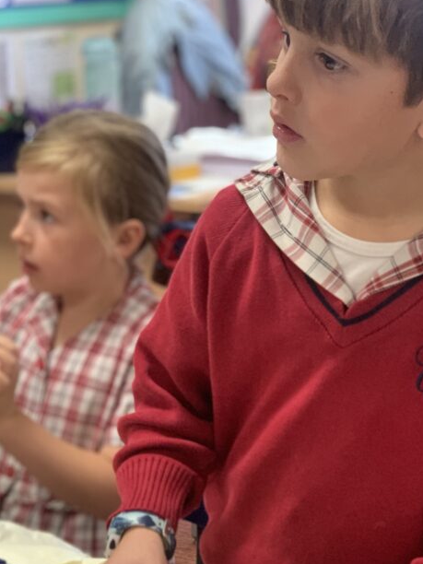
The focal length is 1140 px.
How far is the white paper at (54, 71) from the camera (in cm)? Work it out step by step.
Endpoints: (49, 34), (49, 109)
Physical size ≈ 27.9 cm
Size in pixels = 109 − 34 = 75 px
Depth = focal length × physical size ÷ size in pixels = 1140 × 27.9 ÷ 75 = 424.1 cm
